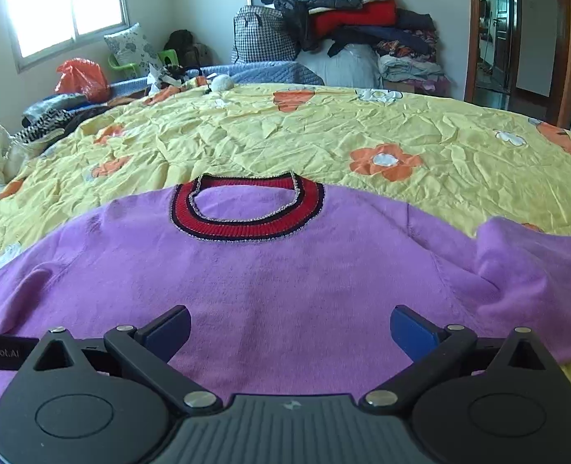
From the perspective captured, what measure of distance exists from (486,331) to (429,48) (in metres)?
2.013

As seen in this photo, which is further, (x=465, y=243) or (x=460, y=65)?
(x=460, y=65)

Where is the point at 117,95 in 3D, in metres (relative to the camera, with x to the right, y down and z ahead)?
(-0.827, -0.673, 1.250)

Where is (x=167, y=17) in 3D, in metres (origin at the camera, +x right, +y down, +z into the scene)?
(-1.146, -2.060, 2.282)

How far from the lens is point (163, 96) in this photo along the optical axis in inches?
30.48

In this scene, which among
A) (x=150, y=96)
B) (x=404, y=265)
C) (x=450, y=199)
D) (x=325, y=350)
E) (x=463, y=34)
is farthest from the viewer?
(x=463, y=34)

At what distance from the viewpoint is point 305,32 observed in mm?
1607

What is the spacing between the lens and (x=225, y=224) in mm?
300

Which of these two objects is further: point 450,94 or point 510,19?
point 510,19

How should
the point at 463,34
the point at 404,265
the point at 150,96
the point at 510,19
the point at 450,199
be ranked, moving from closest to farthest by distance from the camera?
the point at 404,265 < the point at 450,199 < the point at 150,96 < the point at 463,34 < the point at 510,19

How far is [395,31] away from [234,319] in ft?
6.414

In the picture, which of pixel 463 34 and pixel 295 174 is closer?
pixel 295 174

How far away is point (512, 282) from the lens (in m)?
0.183

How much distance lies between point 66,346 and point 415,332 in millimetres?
119

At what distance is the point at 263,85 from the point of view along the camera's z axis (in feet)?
2.440

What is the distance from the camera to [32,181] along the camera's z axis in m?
0.471

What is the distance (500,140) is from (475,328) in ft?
1.256

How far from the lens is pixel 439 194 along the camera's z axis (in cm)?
30.6

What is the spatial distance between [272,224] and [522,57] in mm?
3947

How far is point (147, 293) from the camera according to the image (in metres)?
0.244

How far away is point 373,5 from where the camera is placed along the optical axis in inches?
55.20

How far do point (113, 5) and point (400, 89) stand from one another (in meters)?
2.382

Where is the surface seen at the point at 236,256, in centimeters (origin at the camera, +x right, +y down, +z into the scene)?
(-4.2, 2.1, 26.7)
